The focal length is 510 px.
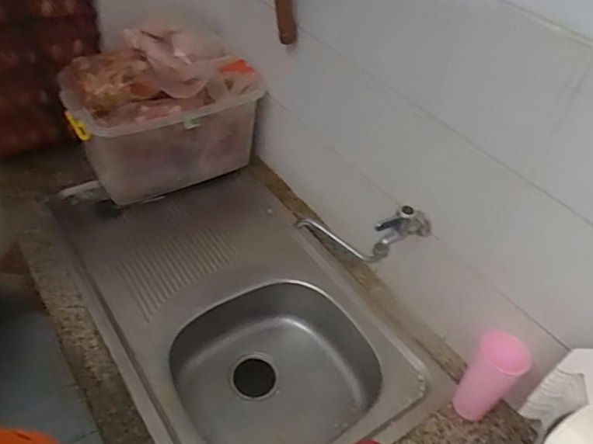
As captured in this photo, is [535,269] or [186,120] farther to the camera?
[186,120]

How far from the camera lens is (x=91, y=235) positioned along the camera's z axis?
112.6cm

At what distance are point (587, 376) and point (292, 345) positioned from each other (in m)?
0.596

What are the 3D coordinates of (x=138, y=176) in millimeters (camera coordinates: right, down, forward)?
(-366, -106, 1191)

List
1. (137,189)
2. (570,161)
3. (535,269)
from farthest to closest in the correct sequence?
(137,189) > (535,269) > (570,161)

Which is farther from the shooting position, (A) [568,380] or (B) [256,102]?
(B) [256,102]

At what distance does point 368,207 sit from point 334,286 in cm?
29.0

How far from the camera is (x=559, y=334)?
2.604 feet

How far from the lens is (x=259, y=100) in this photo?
124.3cm

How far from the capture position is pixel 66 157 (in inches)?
50.57

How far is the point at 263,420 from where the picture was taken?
1051mm

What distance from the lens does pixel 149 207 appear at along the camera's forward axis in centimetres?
126.0

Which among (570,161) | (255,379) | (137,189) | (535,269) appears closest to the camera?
(570,161)

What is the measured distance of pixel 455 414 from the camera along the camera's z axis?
0.903 m

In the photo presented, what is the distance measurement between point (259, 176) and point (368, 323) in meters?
0.493

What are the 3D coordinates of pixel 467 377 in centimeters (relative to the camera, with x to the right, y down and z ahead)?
(29.6, 26.9, 88.7)

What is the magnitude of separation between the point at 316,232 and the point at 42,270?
579mm

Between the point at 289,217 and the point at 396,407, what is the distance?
51.9 cm

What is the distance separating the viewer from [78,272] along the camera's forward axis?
3.485 feet

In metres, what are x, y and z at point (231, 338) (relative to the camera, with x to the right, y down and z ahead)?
(-0.142, 0.254, 1.114)

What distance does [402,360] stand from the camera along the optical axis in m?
1.013

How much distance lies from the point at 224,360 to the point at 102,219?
0.437m
